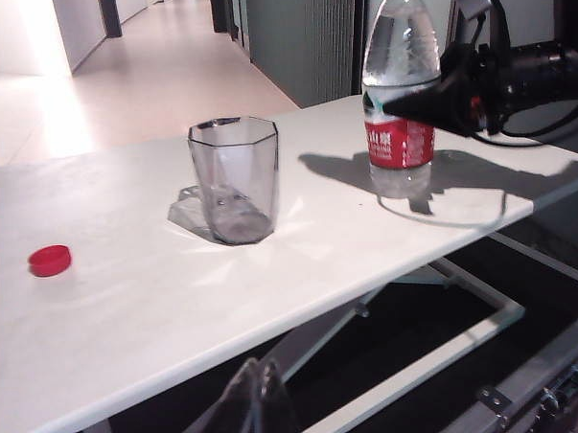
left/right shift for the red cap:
Left by 21 cm
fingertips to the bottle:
39 cm
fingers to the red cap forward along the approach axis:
24 cm
